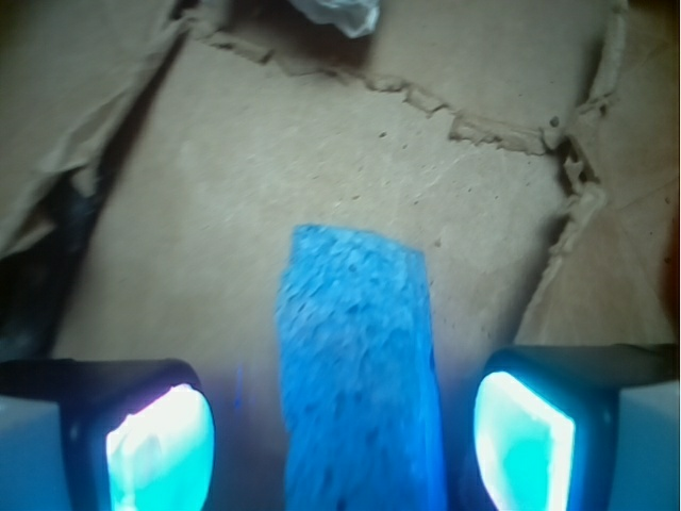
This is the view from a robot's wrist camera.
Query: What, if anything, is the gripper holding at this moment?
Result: Nothing; its jaws appear open.
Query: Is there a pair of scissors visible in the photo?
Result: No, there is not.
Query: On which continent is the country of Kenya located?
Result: Kenya is located on the continent of Africa.
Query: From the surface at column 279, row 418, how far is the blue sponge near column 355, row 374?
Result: Roughly 3.1 centimeters.
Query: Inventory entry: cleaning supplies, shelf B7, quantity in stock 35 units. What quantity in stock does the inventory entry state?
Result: 35 units
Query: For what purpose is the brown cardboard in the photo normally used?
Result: Cardboard is normally used for packaging and shipping goods.
